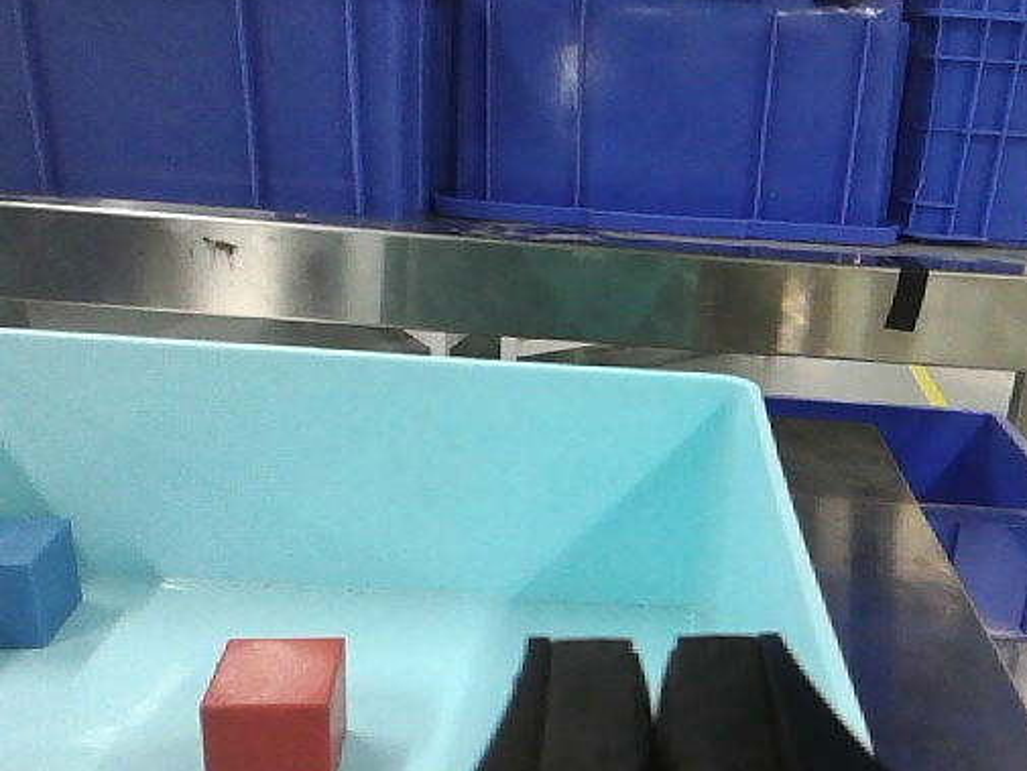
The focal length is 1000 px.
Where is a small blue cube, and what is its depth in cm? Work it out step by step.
Pixel: (33, 580)
Edge pixels: (40, 515), (40, 647)
Size in the image = 647 − 515 = 132 px
Actual size ≈ 4.9 cm
Depth = focal length × actual size ÷ size in the image = 1000 × 4.9 ÷ 132 = 37.1 cm
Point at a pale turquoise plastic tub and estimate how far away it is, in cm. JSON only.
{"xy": [407, 454], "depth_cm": 38.6}
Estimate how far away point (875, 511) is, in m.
0.522
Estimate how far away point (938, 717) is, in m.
0.361
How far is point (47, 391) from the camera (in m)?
0.380
